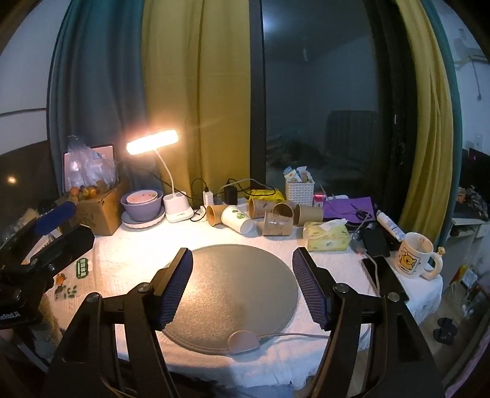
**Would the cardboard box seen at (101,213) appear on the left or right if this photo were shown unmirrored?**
left

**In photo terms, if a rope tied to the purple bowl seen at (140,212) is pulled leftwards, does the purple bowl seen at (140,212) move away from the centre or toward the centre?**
away from the centre

